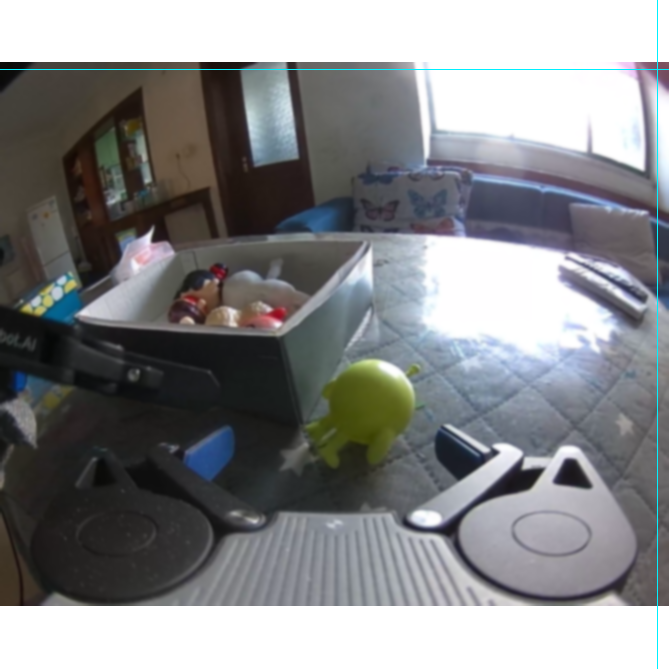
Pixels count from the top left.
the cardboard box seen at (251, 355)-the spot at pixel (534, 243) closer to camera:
The cardboard box seen at (251, 355)
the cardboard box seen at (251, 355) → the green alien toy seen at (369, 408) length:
7.2 centimeters
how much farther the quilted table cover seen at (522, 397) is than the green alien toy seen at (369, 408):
3.8 centimeters
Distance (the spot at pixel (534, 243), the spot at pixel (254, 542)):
189.6 centimeters
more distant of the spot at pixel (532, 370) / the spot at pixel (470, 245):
The spot at pixel (470, 245)
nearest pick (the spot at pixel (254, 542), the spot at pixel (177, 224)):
The spot at pixel (254, 542)
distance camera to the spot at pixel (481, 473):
7.4 centimeters
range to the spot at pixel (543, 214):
135.1 centimeters
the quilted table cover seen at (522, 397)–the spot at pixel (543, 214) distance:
176.5 centimeters
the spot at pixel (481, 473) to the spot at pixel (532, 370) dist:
19.0 centimeters
